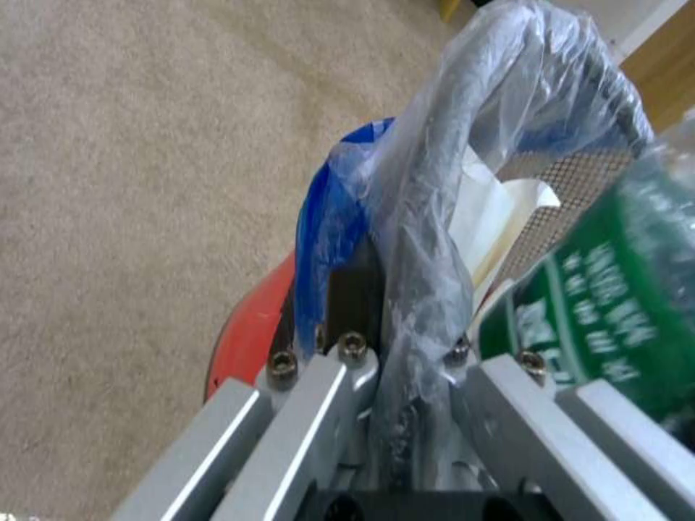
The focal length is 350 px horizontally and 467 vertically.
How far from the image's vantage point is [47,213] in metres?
0.408

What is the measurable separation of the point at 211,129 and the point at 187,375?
294 mm

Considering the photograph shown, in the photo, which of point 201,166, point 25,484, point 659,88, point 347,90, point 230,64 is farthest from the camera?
point 659,88

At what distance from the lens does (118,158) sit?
1.545ft

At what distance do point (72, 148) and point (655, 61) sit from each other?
5.361 feet

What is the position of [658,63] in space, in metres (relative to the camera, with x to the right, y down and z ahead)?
(1.046, -0.486, 1.190)

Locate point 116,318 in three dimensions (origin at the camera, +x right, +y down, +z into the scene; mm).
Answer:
(-266, 53, 406)

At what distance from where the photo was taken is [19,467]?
1.071ft

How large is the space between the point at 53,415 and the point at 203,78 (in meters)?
0.418

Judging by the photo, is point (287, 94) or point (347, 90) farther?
point (347, 90)

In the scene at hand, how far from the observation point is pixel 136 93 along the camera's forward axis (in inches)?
20.38

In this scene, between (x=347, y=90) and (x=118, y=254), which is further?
(x=347, y=90)

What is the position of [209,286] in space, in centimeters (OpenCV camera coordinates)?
(-18.4, 3.0, 47.3)

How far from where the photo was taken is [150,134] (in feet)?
1.658

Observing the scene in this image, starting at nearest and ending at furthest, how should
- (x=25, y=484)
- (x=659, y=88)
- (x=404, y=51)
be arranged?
(x=25, y=484), (x=404, y=51), (x=659, y=88)

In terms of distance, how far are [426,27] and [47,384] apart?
104.9 centimetres

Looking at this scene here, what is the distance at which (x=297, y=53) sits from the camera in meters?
0.719

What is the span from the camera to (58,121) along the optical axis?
1.479 ft

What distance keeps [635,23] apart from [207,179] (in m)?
1.601

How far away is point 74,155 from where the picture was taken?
44.5cm

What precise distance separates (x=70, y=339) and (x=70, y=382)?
0.036 m

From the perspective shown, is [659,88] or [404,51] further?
[659,88]

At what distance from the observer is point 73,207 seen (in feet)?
1.391
